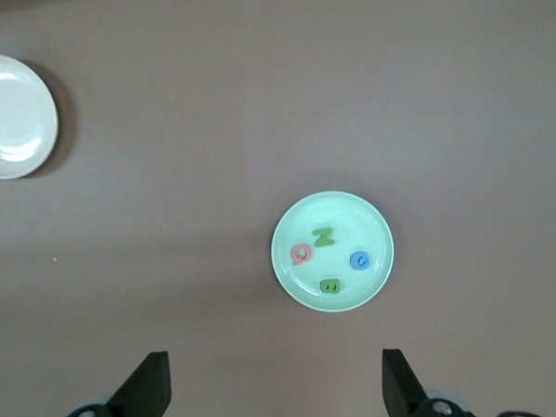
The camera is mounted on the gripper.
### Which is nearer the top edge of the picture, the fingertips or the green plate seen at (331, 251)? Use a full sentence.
The green plate seen at (331, 251) is closer to the top edge than the fingertips.

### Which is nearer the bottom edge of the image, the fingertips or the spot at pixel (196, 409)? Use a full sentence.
The spot at pixel (196, 409) is closer to the bottom edge than the fingertips.

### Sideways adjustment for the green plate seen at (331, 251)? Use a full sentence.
The lateral shift required before the jaws line up with the green plate seen at (331, 251) is 69 mm right.

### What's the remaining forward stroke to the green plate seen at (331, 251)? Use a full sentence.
The remaining forward travel before the fingers are even with the green plate seen at (331, 251) is 443 mm.

